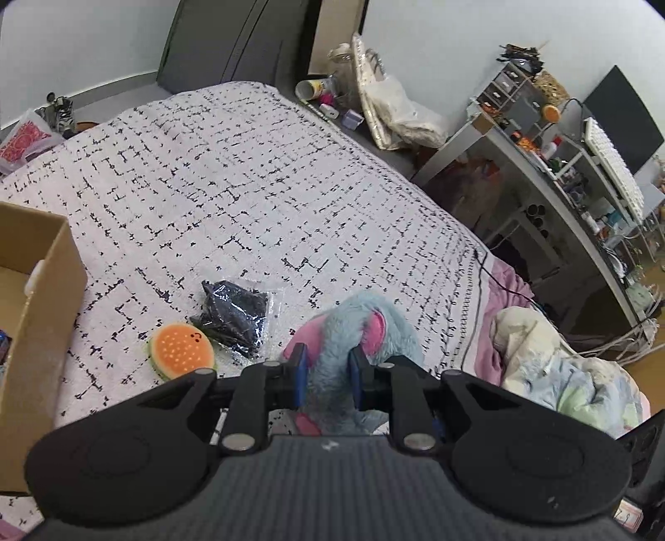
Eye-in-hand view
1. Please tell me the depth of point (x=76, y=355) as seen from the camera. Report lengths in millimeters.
About 192 millimeters from the camera.
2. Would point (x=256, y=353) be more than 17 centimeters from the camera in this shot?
yes
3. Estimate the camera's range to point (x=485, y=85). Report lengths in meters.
Estimated at 0.703 meters.
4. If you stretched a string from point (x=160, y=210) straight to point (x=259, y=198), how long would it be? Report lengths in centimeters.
It comes to 13.1 centimeters.
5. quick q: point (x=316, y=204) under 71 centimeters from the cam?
yes
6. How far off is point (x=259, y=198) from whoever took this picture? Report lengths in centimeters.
It's roughly 38.8 centimeters from the lens.
